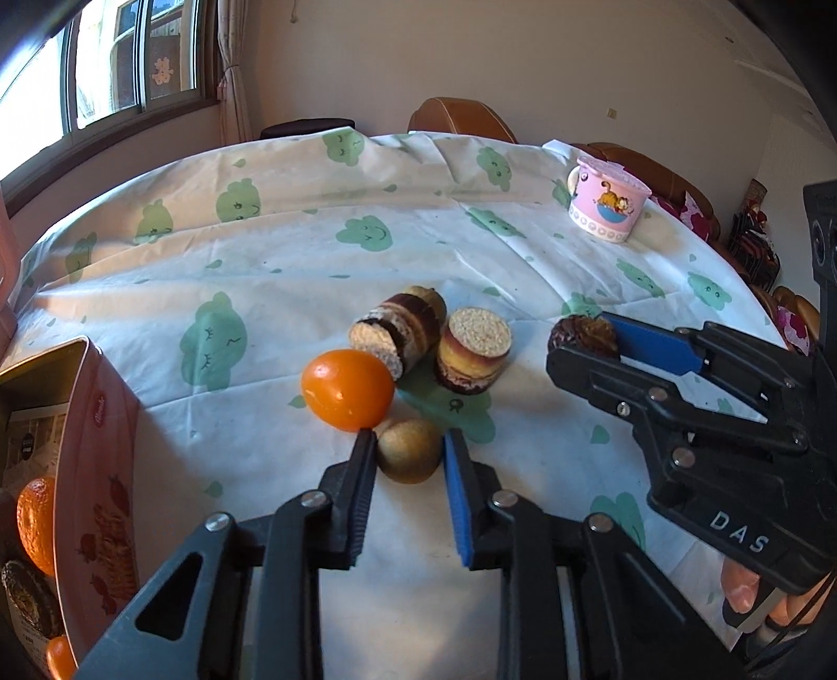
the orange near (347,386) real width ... 37 mm.
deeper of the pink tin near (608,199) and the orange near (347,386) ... The pink tin.
